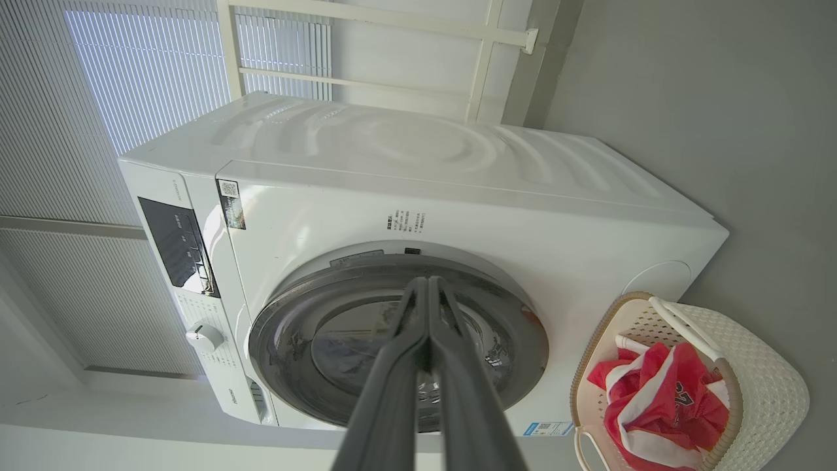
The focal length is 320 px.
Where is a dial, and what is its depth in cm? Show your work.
Location: (203, 337)
Opposite edges: (193, 325), (216, 348)
Span in pixels = sqrt((216 - 193)**2 + (348 - 325)**2) = 33 px
Physical span ~ 5.3 cm
Distance from the camera = focal length * physical span / span in pixels = 320 * 5.3 / 33 = 51.4 cm
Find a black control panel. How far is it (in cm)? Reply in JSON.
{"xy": [176, 246], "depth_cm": 43.8}
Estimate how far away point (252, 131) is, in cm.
51.4
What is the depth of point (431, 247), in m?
0.430
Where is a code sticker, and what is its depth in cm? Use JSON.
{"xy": [229, 190], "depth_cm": 38.5}
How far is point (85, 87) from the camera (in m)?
1.066
